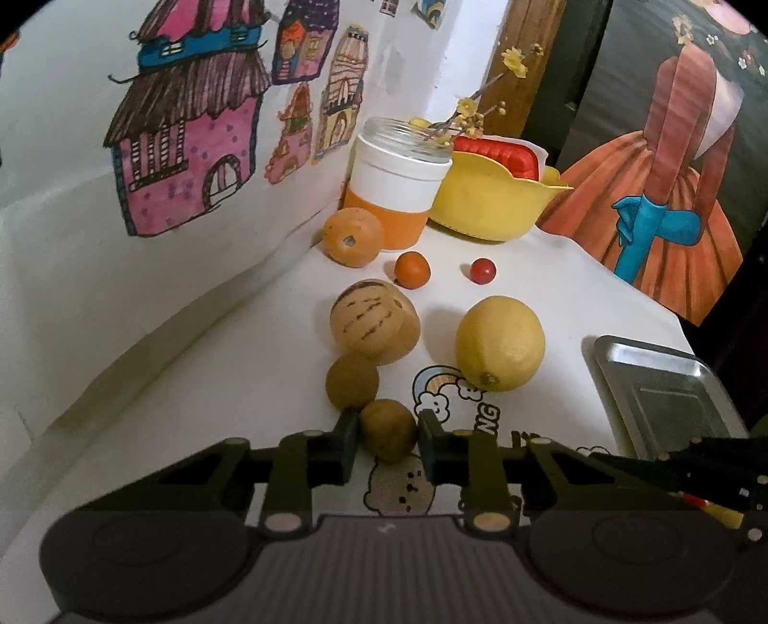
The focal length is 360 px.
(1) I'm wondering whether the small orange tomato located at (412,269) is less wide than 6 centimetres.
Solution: yes
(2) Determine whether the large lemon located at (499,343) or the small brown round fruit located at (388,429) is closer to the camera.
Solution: Between the large lemon located at (499,343) and the small brown round fruit located at (388,429), the one closer to the camera is the small brown round fruit.
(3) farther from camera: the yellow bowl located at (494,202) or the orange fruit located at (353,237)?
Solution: Between the orange fruit located at (353,237) and the yellow bowl located at (494,202), the one that lies farther from the camera is the yellow bowl.
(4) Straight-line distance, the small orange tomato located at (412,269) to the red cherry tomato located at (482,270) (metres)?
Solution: From the small orange tomato located at (412,269) to the red cherry tomato located at (482,270) it is 0.078 metres.
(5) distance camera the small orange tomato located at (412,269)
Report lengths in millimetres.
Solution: The z-distance from the camera to the small orange tomato located at (412,269) is 269 millimetres.
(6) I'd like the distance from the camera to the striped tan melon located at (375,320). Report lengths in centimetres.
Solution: The striped tan melon located at (375,320) appears at a camera distance of 17.6 centimetres.
